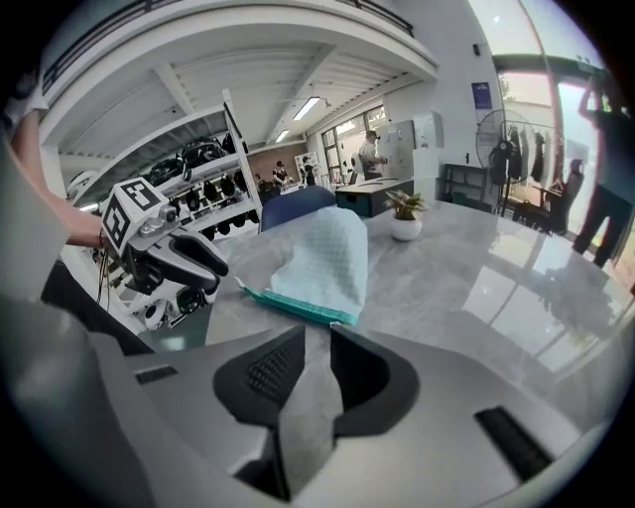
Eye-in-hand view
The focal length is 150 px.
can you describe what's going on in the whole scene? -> a black-fingered gripper points at a pale teal fabric item on a shiny grey table, with a small potted plant nearby and a second gripper with black and white markers held on the left. behind the table is a bright, open room with white shelves full of gear, a blue chair and a standing fan. a few people are around in the background, and sunlight from the windows reflects off the tabletop.
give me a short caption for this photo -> a gripper reaches toward a light teal fabric item on a glossy grey table in a bright workshop.
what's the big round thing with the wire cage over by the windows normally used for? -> blowing air to cool people
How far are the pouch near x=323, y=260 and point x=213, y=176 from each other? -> Around 1.816 m
